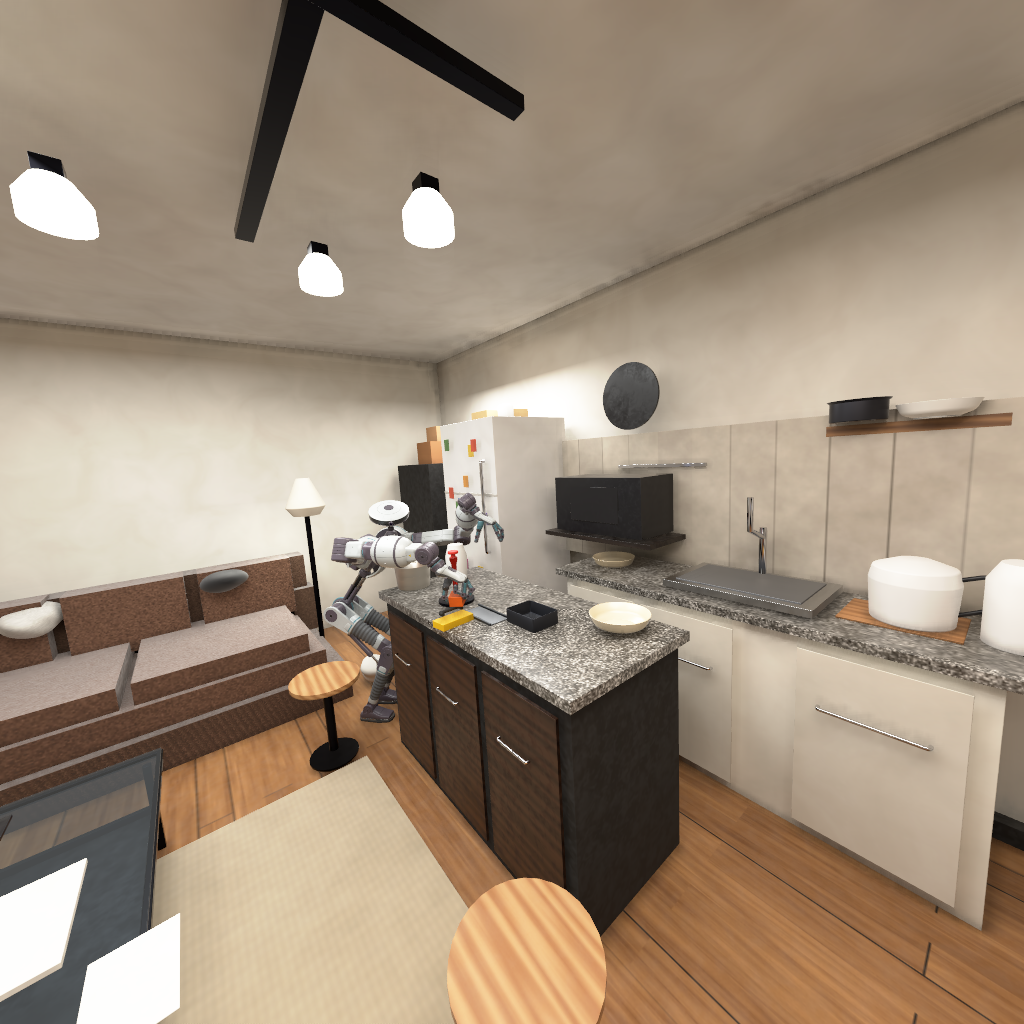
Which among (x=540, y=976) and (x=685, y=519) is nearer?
(x=540, y=976)

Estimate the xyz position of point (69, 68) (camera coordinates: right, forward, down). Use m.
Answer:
(-1.220, 1.133, -1.223)

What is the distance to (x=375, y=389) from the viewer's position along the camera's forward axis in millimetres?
4353

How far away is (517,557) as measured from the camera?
2.998 metres

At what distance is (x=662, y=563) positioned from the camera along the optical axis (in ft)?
8.463

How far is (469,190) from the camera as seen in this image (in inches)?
68.81

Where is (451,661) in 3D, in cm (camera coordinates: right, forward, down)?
(-25.6, 173.8, 63.2)

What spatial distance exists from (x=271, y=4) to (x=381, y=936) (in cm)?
272.8

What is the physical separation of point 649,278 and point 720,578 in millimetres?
1904

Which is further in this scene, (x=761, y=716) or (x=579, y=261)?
(x=579, y=261)

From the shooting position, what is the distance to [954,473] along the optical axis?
1.599 m

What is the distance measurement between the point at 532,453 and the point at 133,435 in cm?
311.2

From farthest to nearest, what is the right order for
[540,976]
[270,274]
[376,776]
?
[270,274]
[376,776]
[540,976]

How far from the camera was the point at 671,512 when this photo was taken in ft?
8.307

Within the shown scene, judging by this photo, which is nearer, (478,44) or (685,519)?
(478,44)

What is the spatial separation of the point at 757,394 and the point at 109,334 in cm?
448.6

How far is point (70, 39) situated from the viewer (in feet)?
3.476

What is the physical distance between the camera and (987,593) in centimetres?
136.6

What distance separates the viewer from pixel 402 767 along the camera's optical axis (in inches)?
87.02

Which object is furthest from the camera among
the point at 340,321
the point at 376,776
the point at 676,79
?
the point at 340,321

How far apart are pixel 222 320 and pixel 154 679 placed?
2.481m

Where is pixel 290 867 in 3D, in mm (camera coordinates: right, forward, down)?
(-899, 1668, 1443)

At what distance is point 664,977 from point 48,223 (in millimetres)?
3013
